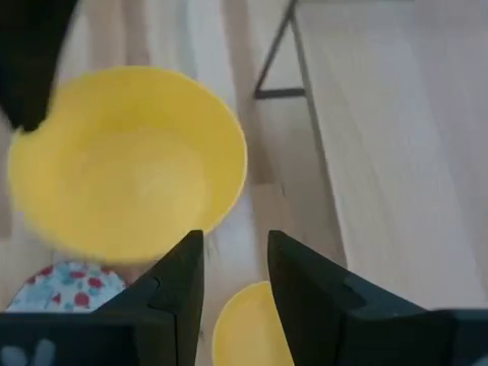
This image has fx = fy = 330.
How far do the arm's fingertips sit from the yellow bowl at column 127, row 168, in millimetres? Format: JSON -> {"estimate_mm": 109}
